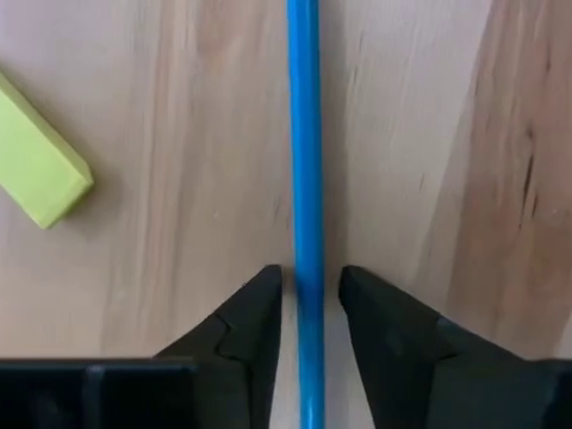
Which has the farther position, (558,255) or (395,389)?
(558,255)

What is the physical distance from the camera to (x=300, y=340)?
0.328ft

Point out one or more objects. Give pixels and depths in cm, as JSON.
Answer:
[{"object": "yellow eraser", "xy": [11, 137], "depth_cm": 10.3}, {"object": "blue pencil", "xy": [306, 143], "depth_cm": 9.1}]

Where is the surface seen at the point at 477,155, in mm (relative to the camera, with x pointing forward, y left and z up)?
(96, -48, 15)

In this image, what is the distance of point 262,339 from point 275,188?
0.143 ft

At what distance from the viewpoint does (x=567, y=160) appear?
9.5 centimetres

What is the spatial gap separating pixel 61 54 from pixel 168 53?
0.093 ft

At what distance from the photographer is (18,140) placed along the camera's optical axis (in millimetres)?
103

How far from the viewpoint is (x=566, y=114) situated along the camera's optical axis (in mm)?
93

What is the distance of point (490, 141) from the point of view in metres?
0.10

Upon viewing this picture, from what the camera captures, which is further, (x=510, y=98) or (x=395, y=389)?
(x=510, y=98)

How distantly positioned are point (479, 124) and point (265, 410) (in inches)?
3.22

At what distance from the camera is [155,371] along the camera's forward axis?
34 millimetres

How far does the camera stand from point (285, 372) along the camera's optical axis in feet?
0.36

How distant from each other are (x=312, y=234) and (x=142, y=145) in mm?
51

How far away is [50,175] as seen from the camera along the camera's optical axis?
10.5 cm

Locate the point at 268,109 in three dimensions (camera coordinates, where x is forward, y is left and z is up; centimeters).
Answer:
(9.6, 0.4, 2.6)
